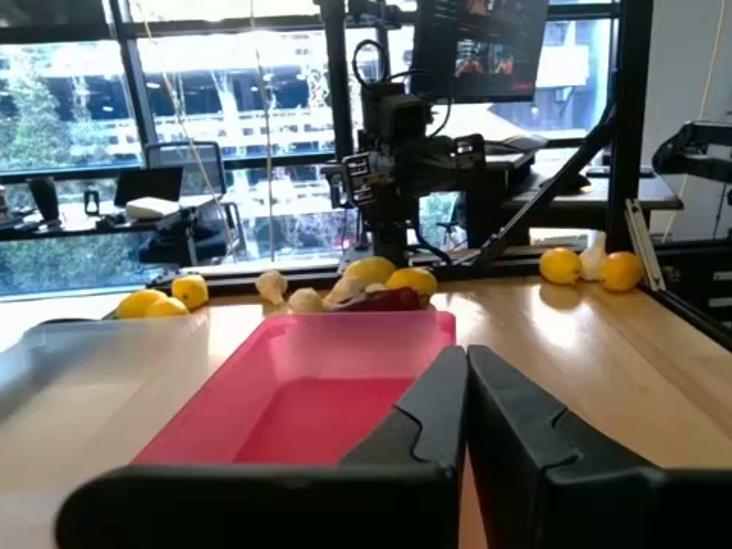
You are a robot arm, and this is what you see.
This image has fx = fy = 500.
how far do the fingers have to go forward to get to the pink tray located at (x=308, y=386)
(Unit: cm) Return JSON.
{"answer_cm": 31.9}

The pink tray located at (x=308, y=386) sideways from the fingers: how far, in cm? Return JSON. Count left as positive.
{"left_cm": 12.3}

